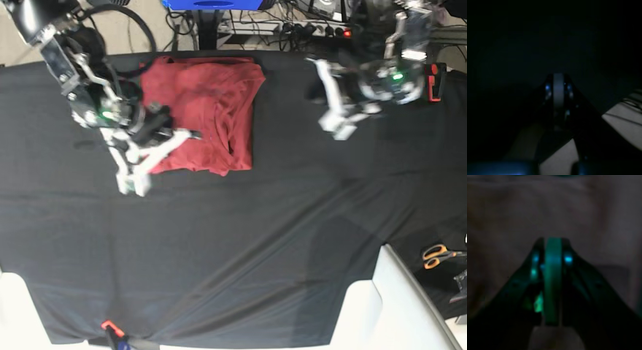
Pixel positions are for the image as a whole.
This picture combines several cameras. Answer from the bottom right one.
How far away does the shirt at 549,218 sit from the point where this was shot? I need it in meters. 0.185 m from the camera.
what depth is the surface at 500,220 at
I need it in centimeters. It's about 20.0 cm away.
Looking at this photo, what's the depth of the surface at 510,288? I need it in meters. The surface at 510,288 sits about 0.076 m away.
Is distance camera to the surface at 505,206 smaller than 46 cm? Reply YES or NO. YES
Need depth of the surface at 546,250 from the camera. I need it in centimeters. It's roughly 9.2 cm from the lens.
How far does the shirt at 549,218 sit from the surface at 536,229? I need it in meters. Looks like 0.016 m.
